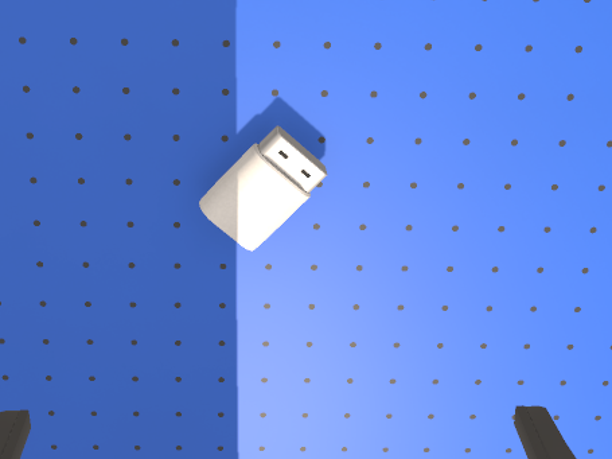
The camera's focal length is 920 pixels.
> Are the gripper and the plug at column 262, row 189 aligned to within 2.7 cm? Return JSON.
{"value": true}
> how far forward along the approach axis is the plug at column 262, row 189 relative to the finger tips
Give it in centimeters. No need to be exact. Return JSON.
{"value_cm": 9}
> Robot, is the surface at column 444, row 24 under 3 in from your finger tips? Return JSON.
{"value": false}
